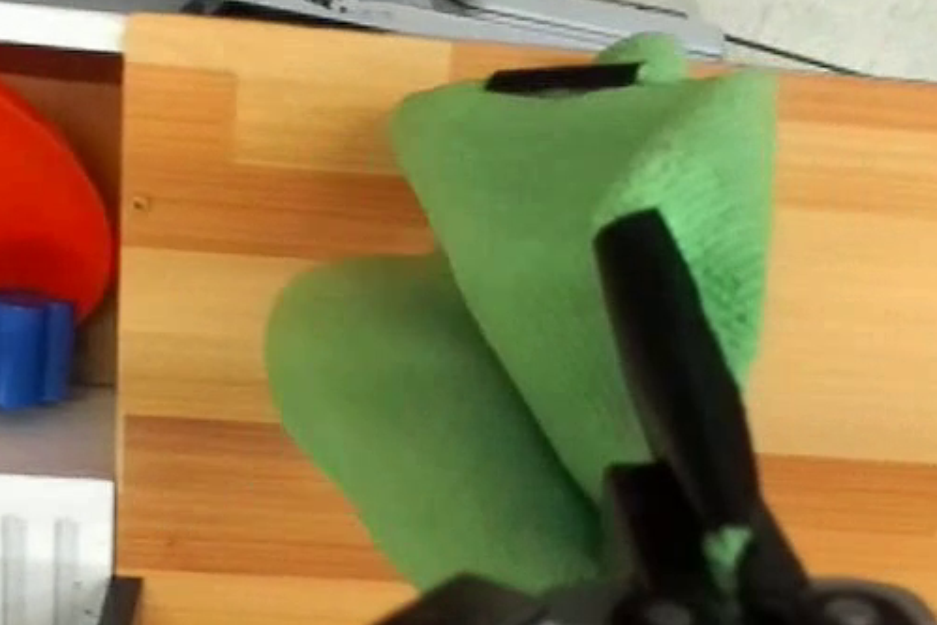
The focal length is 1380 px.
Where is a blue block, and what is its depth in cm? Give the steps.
Position in the image: (17, 325)
Edge pixels: (5, 410), (22, 293)
Span in pixels = sqrt((22 - 5)**2 + (410 - 293)**2) = 118 px
Physical span ~ 4.6 cm
Distance from the camera = focal length * physical span / span in pixels = 1380 * 4.6 / 118 = 53.8 cm
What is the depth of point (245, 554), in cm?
51.2
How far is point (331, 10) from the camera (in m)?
0.46
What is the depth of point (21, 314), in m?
0.53
